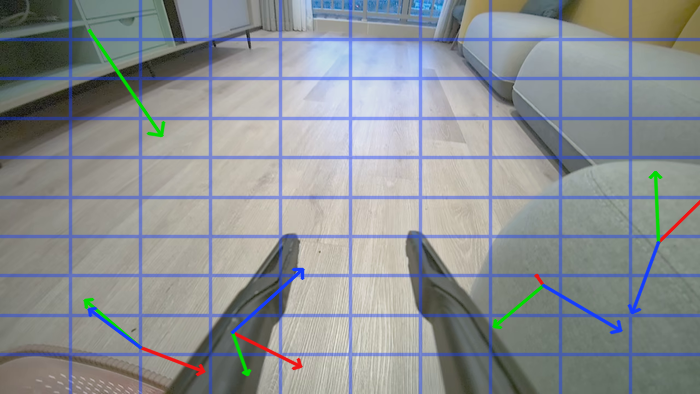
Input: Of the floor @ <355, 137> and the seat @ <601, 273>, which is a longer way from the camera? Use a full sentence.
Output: Between the floor @ <355, 137> and the seat @ <601, 273>, the more distant from the lens is the floor.
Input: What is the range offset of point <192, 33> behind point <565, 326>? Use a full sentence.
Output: Behind point <565, 326>, at a greater camera distance, sits point <192, 33>, by 133.5 cm.
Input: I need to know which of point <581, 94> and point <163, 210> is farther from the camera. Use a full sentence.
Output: Given point <581, 94> and point <163, 210>, the farther one from the lens is point <581, 94>.
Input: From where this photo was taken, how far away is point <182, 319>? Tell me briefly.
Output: Point <182, 319> sits 47.9 cm from the camera.
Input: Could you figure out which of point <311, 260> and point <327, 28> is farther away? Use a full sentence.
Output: As for point <311, 260> and point <327, 28>, the farther away is point <327, 28>.
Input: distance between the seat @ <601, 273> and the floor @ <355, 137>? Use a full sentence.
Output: The segment joining the seat @ <601, 273> and the floor @ <355, 137> has a length of 94.5 cm.
